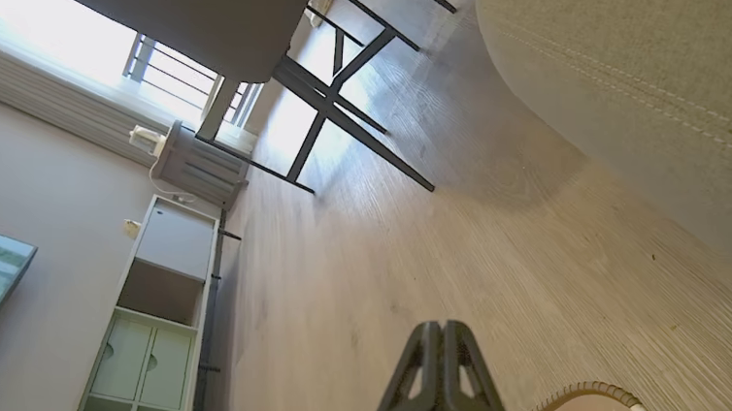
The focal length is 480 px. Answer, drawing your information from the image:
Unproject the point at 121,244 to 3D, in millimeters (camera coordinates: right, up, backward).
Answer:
(-1354, -231, -2907)

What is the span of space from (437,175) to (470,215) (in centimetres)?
20.8

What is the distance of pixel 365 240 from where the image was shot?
132.8 centimetres

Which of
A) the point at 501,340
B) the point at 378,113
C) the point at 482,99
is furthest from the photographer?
the point at 378,113

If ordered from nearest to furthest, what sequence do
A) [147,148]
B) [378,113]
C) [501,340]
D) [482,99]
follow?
[501,340]
[482,99]
[378,113]
[147,148]

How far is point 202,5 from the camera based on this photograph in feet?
2.848

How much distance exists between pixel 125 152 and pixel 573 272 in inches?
142.71

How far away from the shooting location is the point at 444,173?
108.5cm

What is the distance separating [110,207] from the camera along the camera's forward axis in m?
3.128

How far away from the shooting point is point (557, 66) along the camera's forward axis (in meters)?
0.300

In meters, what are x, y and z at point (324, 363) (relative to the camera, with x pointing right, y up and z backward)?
(-0.107, -0.414, -1.256)

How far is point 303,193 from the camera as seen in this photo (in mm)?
2088

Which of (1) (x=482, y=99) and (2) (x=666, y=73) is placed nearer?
(2) (x=666, y=73)

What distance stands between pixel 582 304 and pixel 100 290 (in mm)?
2557

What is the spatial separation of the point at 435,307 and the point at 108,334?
1475 mm

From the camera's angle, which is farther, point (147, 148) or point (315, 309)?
point (147, 148)

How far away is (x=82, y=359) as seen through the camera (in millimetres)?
2179

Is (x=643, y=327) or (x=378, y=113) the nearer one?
(x=643, y=327)

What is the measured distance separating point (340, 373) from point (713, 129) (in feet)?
3.581

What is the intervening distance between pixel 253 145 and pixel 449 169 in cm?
280.4

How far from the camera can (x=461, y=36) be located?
1287 millimetres

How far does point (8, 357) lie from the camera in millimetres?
2074

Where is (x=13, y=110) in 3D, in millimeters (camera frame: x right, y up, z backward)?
(-2253, 602, -3484)
